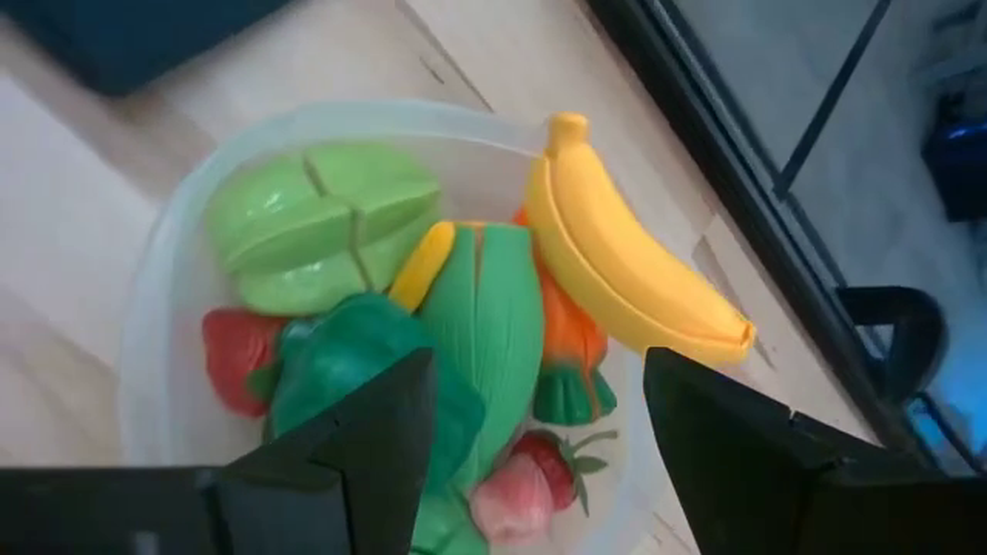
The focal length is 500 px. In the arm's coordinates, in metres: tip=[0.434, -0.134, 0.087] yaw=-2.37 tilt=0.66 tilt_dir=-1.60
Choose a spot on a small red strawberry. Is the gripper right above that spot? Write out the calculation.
Small red strawberry: pixel (241, 332)
Where the gripper would land: (453, 354)
Error right in the image ≈ -0.057 m
Error up in the image ≈ 0.006 m
Image right, in the arm's axes = (cos(yaw), sin(yaw)) = (cos(-2.37), sin(-2.37)) = (-0.717, -0.697)
Image up, in the arm's axes = (-sin(yaw), cos(yaw)) = (0.697, -0.717)
Move = error right × image right + error up × image up = -0.057 × (-0.717, -0.697) + 0.006 × (0.697, -0.717) = (0.045, 0.035) m
Target = tip + move = (0.434, -0.134) + (0.045, 0.035) = (0.479, -0.099) m
Distance to move = √(0.045² + 0.035²) = 0.057 m
Lined up (within 0.02 m)? 0.057 ≥ 0.02, so no
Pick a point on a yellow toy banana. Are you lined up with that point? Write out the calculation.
Yellow toy banana: pixel (650, 299)
Where the gripper would land: (453, 354)
Error right in the image ≈ 0.056 m
Error up in the image ≈ 0.016 m
Image right, in the arm's axes = (cos(yaw), sin(yaw)) = (cos(-2.37), sin(-2.37)) = (-0.717, -0.697)
Image up, in the arm's axes = (-sin(yaw), cos(yaw)) = (0.697, -0.717)
Move = error right × image right + error up × image up = 0.056 × (-0.717, -0.697) + 0.016 × (0.697, -0.717) = (-0.029, -0.051) m
Target = tip + move = (0.434, -0.134) + (-0.029, -0.051) = (0.405, -0.185) m
Distance to move = √((-0.029)² + (-0.051)²) = 0.059 m
Lined up (within 0.02 m)? 0.059 ≥ 0.02, so no
